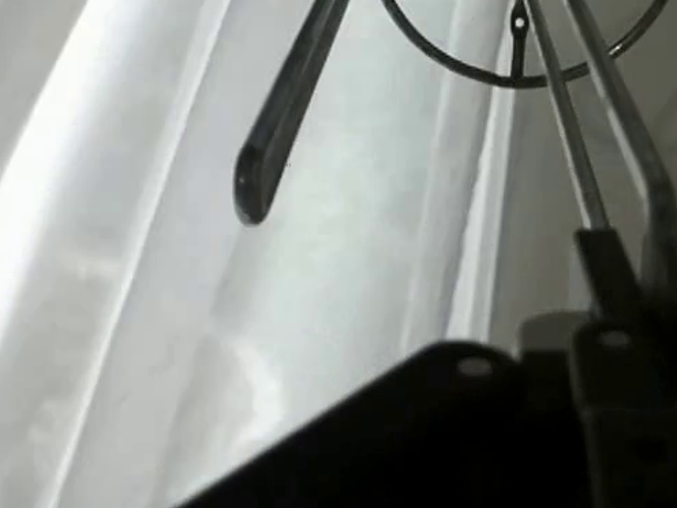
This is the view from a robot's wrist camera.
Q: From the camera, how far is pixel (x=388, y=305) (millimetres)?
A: 514
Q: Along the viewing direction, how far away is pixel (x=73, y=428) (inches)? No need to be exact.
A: 20
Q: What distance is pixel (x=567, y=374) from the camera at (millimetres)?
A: 126
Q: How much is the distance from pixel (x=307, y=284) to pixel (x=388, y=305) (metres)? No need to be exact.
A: 0.05
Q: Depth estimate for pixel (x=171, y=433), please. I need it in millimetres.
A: 493
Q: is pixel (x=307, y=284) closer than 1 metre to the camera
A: Yep.
